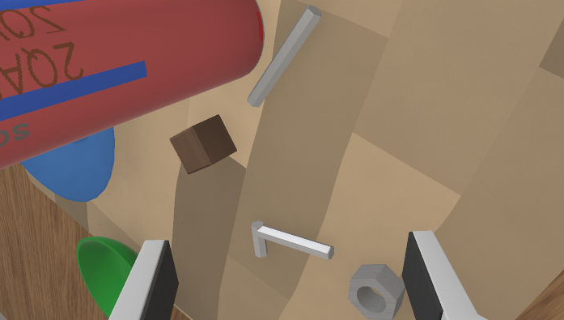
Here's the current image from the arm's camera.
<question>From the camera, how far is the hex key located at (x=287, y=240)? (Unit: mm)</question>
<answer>Roughly 253 mm</answer>
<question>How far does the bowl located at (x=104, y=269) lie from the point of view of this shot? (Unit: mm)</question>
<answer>Roughly 415 mm</answer>
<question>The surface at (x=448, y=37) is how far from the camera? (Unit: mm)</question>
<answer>Roughly 166 mm</answer>
